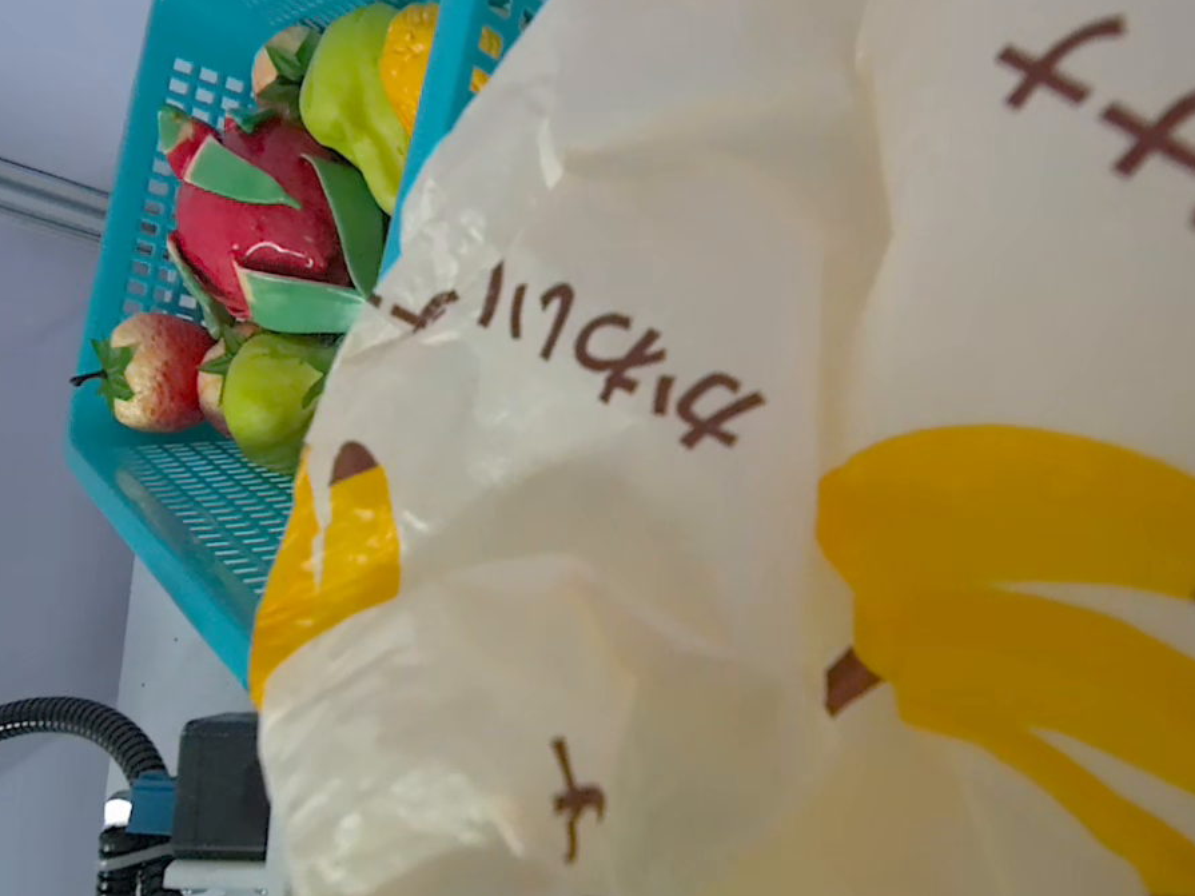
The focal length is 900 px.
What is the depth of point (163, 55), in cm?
48.4
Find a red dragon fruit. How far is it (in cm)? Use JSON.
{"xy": [251, 200], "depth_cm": 39.8}
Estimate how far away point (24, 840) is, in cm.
68.7
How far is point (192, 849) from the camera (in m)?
0.210
